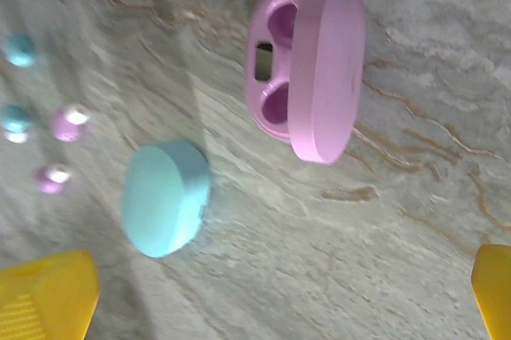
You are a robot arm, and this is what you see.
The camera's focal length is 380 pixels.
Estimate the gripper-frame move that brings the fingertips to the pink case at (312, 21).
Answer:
0.007 m to the right, 0.053 m up, 0.034 m forward
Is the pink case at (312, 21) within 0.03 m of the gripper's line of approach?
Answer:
no
